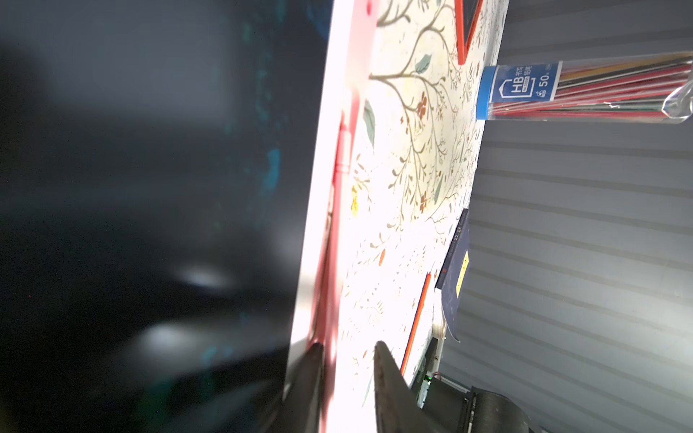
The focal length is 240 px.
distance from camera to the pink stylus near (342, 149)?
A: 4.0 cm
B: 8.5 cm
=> B
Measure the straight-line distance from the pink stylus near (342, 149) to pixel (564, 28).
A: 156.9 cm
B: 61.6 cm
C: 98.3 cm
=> B
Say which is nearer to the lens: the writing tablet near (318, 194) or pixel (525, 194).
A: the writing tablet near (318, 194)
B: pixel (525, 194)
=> A
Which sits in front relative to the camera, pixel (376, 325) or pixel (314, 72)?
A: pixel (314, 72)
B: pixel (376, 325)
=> A
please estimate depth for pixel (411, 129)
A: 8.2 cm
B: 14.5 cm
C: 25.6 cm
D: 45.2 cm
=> B
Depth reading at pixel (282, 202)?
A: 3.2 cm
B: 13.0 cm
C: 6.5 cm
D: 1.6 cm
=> C
